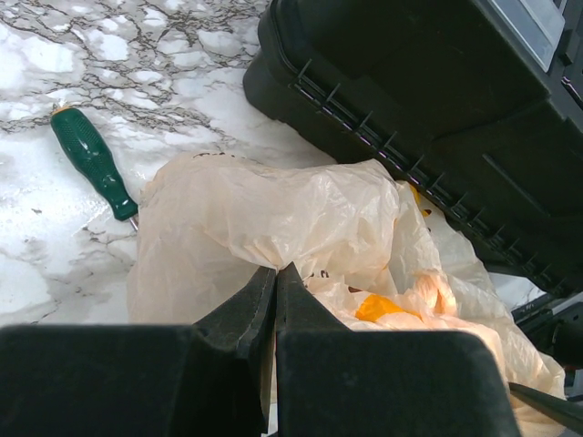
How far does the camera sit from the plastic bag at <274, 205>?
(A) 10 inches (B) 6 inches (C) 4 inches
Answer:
B
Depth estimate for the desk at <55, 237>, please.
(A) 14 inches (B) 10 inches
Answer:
B
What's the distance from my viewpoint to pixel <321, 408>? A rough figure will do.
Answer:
1 inch
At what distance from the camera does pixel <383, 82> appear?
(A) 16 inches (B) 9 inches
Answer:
B
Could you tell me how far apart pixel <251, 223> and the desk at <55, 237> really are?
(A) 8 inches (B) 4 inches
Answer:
A
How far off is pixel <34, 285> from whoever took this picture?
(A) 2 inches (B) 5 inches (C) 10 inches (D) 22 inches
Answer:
C
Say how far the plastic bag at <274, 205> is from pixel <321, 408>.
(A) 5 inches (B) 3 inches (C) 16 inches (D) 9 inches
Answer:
A
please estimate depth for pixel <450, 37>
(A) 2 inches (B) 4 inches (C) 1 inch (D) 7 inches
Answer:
D
